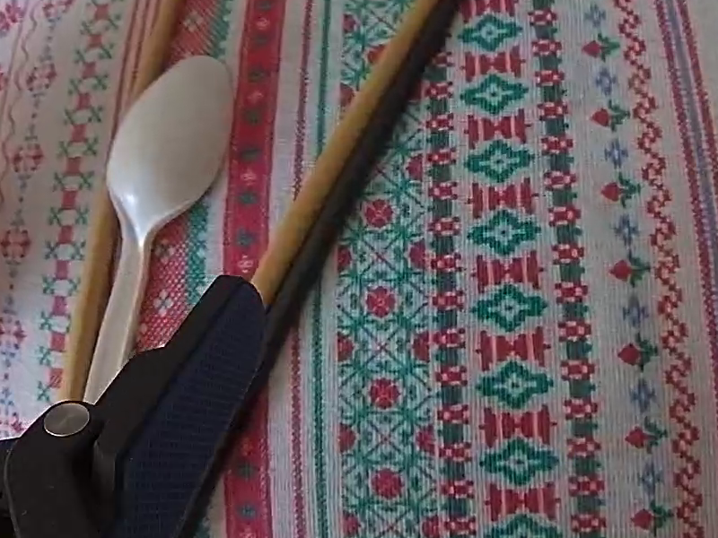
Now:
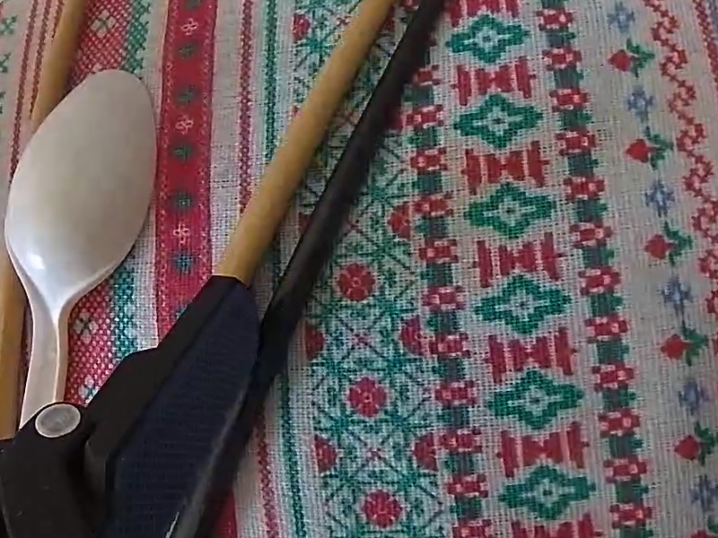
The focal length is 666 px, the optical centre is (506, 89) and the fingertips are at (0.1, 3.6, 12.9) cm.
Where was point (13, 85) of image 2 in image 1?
[116, 68]
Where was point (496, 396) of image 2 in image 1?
[479, 303]
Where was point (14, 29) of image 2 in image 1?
[118, 24]
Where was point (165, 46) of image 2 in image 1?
[243, 37]
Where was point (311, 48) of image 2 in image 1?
[356, 40]
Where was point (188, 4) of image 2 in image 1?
[262, 6]
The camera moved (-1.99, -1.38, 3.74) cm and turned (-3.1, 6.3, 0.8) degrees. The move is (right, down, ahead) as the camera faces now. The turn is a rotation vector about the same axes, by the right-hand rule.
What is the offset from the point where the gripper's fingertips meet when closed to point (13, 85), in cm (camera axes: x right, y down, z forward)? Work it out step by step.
In image 1: (116, 68)
Lens distortion: large, but it has little effect on this depth
Without the rotation = (116, 68) rotated by (3.1, -6.3, -0.8) degrees = (8, 35)
Shift in y = 35 - 85 = -50 px
Pixels from centre = 35 - 89 = -54 px
Depth = (focal length * move down - pixels from centre * move ahead) / shift = (666 * (-1.38) - (-54) * 3.74) / (-50) = (-919.08 - (-201.96)) / (-50) = -717.12 / (-50) = 14.3 cm
Right of the camera ≈ -13.3 cm
Down from the camera ≈ -0.1 cm
From the fingertips = (right, down, depth) - fingertips = (-13.3, -0.1, 14.3) - (0.1, 3.6, 12.9) = (-13.4, -3.7, 1.4) cm
Would the fingertips close on that exact spot? no
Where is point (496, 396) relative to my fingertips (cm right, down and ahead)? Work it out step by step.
In image 1: (479, 303)
Lens distortion: too large to triangulate
Depth ≈ 11.1 cm
Right of the camera ≈ -0.2 cm
Down from the camera ≈ 5.5 cm
From the fingertips = (right, down, depth) - fingertips = (-0.2, 5.5, 11.1) - (0.1, 3.6, 12.9) = (-0.3, 1.9, -1.8) cm
Would the fingertips close on that exact spot? maybe
